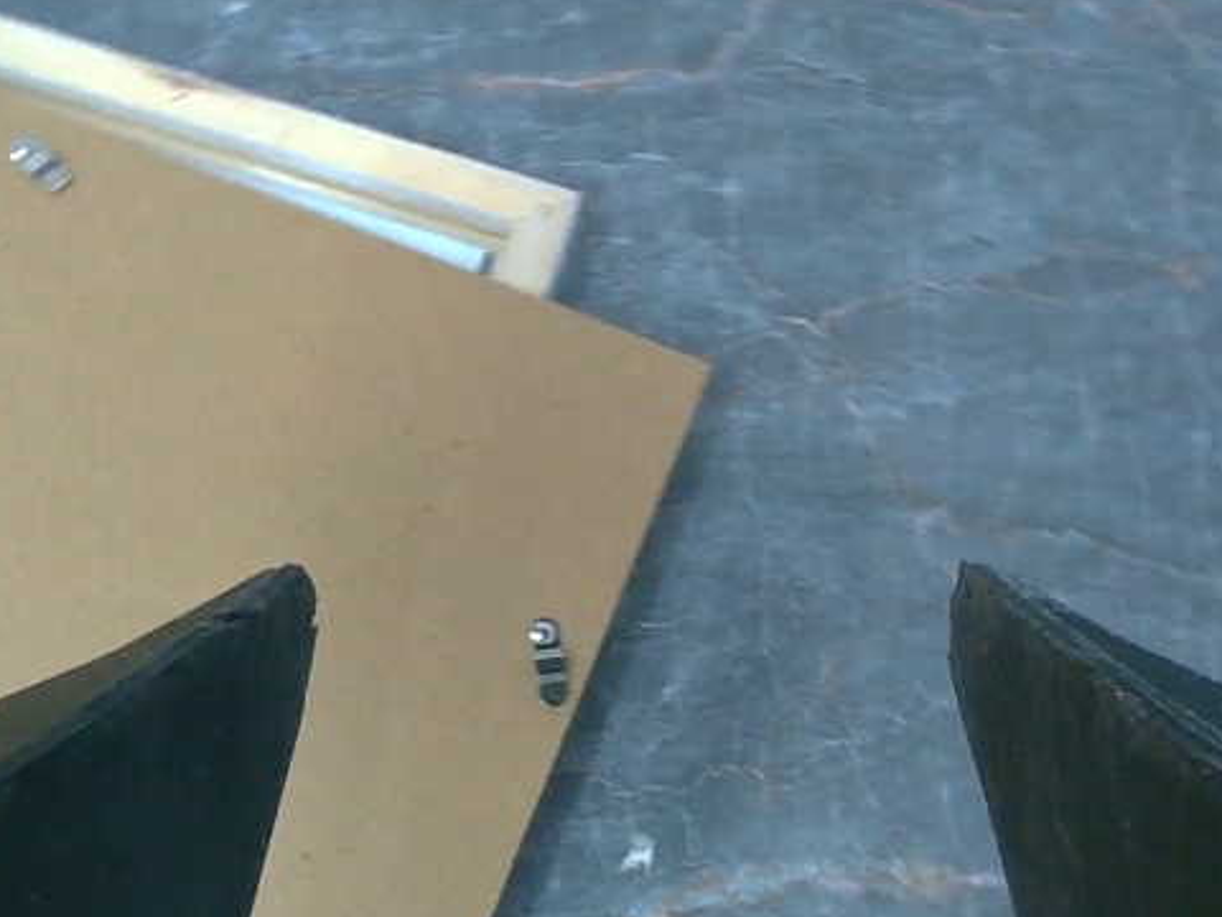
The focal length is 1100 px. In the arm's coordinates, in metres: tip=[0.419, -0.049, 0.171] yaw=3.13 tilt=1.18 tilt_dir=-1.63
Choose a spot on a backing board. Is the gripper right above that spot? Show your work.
Backing board: pixel (72, 431)
Going straight down, the gripper lands at: (574, 685)
Gap right in the image ≈ -0.140 m
Gap up in the image ≈ 0.068 m
Image right, in the arm's axes = (cos(yaw), sin(yaw)) = (cos(3.13), sin(3.13)) = (-1.000, 0.012)
Image up, in the arm's axes = (-sin(yaw), cos(yaw)) = (-0.012, -1.000)
Move = gap right × image right + gap up × image up = -0.140 × (-1.000, 0.012) + 0.068 × (-0.012, -1.000) = (0.139, -0.070) m
New position = tip + move = (0.419, -0.049) + (0.139, -0.070) = (0.558, -0.119) m
Distance to move = √(0.139² + (-0.070)²) = 0.156 m
Lined up (within 0.02 m)? 0.156 ≥ 0.02, so no
